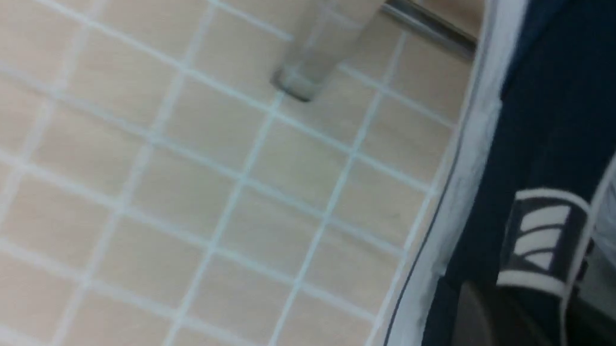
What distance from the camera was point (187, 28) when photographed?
28.8 cm

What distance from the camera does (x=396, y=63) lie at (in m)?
0.31

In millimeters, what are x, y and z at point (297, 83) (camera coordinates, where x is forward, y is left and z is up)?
(280, 5, 46)

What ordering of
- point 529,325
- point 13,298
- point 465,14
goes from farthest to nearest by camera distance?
1. point 465,14
2. point 13,298
3. point 529,325

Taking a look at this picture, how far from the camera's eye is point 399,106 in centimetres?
31.0

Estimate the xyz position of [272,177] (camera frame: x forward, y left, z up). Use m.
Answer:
(0.293, 0.019, -0.002)

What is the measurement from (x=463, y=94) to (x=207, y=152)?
0.496 ft

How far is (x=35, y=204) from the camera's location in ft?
0.88

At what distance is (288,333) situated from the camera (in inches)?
11.36

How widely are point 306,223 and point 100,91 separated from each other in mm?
128

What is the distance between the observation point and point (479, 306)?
0.337 feet

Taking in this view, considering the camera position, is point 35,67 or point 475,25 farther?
point 475,25

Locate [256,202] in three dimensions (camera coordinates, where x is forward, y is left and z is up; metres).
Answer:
(0.290, 0.028, -0.016)

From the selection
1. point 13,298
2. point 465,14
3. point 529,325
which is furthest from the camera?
point 465,14

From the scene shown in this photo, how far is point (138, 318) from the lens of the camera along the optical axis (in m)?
0.27

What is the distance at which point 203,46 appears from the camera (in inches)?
11.38

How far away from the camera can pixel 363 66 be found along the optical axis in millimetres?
308

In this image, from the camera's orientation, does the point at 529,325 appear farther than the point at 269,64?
No

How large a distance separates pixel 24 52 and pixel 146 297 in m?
0.14

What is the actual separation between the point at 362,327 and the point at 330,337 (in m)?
0.02

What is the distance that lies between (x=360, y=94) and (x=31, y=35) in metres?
0.17

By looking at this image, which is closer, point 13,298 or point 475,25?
point 13,298

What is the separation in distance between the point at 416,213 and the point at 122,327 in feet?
0.56
